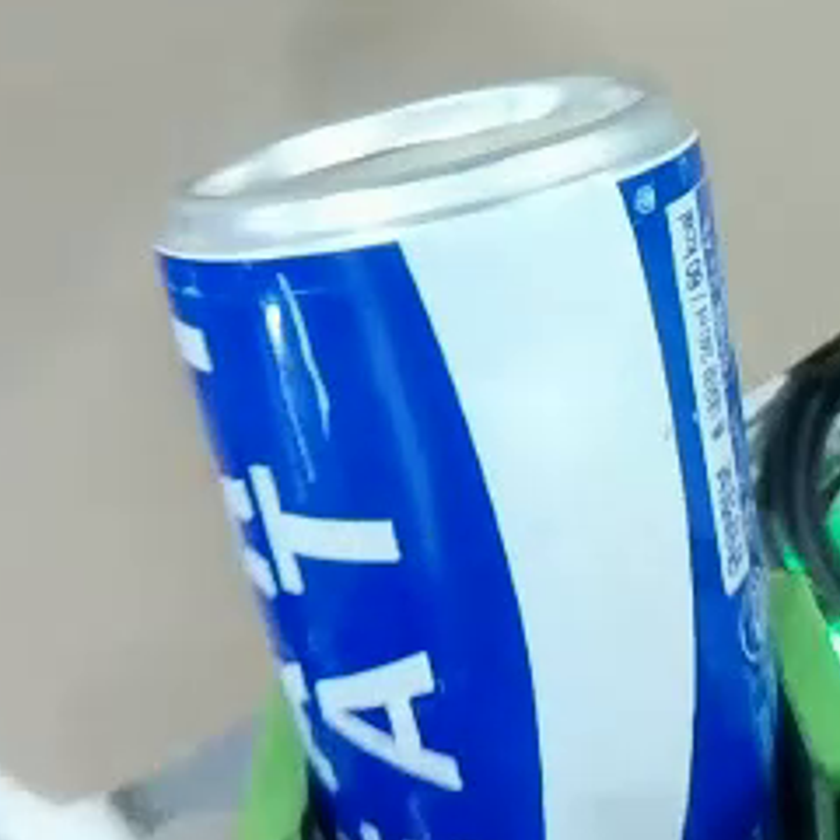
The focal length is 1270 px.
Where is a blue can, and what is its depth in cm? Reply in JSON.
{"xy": [474, 551], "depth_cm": 9.9}
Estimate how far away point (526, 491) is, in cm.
9.8
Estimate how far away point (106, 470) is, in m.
0.366
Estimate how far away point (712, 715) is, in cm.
10.7
